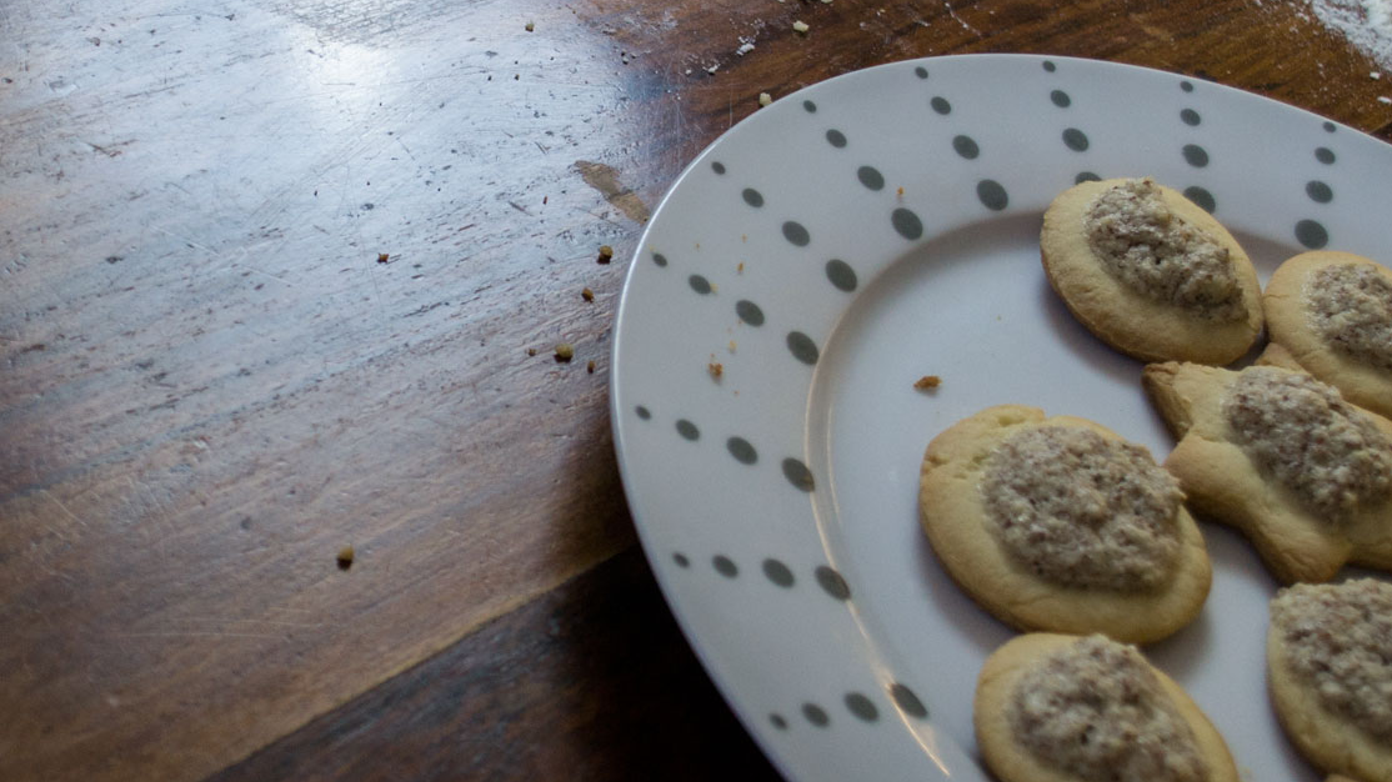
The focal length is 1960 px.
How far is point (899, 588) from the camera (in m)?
0.359
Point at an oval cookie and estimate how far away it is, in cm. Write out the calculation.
Location: (1062, 525)
Edges: (922, 455), (1205, 597)
Span in the image = √((1205 − 922)² + (597 − 455)²) = 317 px
True span ≈ 5.8 cm
Depth = focal length × true span / span in the image = 1960 × 5.8 / 317 = 35.9 cm
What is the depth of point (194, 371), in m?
0.370
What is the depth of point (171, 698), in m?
0.323
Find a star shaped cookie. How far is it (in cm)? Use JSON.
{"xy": [1295, 470], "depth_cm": 37.9}
